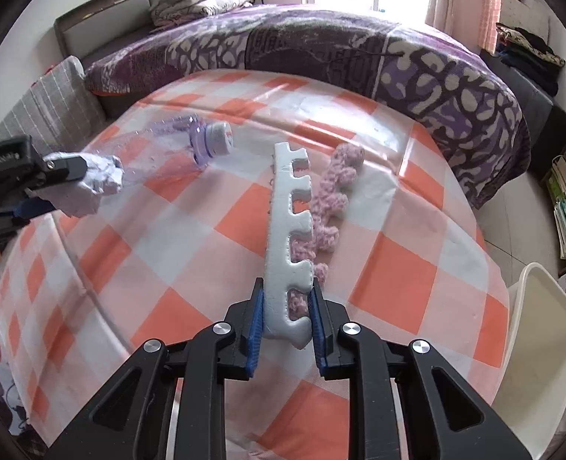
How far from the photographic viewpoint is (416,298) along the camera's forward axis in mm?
136

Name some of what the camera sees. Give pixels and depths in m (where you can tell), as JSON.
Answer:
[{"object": "purple patterned blanket", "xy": [326, 49], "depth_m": 0.297}, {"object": "white bin", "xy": [541, 343]}, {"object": "white notched foam strip", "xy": [290, 224], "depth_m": 0.122}]

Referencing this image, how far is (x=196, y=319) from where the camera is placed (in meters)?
0.14

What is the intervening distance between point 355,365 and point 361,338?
0.01 meters

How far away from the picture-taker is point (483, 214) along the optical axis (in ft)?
1.55

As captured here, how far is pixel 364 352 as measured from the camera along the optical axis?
63 millimetres

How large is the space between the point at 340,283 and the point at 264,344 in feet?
0.20

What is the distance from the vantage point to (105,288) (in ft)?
0.50

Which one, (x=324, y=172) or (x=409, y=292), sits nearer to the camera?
(x=409, y=292)

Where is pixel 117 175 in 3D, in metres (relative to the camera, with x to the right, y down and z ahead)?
(-0.133, -0.044, 0.146)

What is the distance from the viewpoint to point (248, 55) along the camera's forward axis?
36.0 centimetres

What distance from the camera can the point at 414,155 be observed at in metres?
0.22

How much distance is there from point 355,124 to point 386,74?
6.18 inches

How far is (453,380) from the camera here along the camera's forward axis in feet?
0.14

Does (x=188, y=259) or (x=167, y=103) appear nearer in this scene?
(x=188, y=259)

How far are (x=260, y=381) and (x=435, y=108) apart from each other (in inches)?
15.95

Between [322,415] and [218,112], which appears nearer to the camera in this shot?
[322,415]

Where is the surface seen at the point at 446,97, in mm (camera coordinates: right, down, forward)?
(252, -206, 243)
